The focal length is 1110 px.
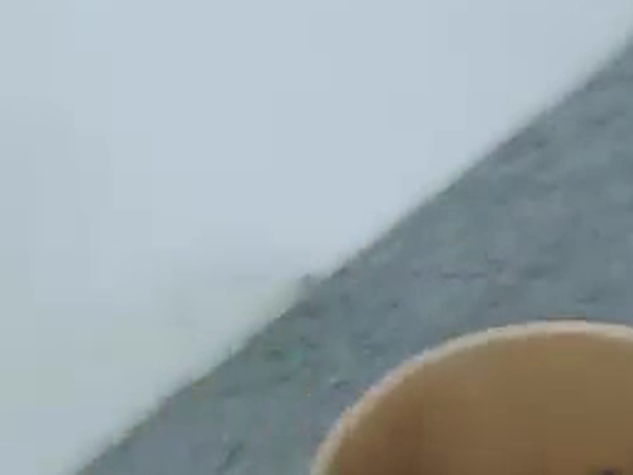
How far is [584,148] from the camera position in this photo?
0.508 m

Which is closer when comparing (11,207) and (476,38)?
(11,207)

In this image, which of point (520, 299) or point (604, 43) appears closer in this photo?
point (520, 299)

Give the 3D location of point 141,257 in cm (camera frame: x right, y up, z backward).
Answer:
(-6.4, -0.8, -41.8)

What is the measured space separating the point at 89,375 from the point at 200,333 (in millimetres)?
50

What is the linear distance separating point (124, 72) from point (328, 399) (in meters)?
0.140

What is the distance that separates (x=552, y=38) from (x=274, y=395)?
0.236 meters

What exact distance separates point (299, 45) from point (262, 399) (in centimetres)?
13.8

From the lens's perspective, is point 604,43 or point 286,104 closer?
point 286,104

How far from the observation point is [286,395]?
1.419 feet

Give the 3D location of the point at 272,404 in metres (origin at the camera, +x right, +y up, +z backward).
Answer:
(-0.017, -0.065, -0.431)

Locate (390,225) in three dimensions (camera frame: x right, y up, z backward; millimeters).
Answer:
(34, 6, -509)

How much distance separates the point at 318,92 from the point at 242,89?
40 mm

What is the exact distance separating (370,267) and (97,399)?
0.128 metres

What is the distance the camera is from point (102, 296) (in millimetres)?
413

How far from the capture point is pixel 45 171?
1.250 feet

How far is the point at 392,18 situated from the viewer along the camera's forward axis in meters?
0.467

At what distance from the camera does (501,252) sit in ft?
1.530

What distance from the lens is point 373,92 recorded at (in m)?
0.474

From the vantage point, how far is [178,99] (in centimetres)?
40.8

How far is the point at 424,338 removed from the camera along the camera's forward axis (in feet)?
1.437
